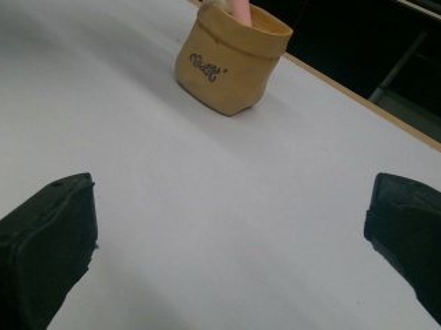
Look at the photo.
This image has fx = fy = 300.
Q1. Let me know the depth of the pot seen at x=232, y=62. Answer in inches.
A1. The depth is 9.3 inches.

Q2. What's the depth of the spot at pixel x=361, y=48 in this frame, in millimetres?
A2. Depth: 1560 millimetres.

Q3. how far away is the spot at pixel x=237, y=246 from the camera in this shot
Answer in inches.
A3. 6.6 inches.

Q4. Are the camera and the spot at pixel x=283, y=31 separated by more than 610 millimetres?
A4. No.

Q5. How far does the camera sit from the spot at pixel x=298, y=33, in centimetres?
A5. Around 184.2 centimetres.

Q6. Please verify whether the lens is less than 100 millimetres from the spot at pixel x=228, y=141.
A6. No.

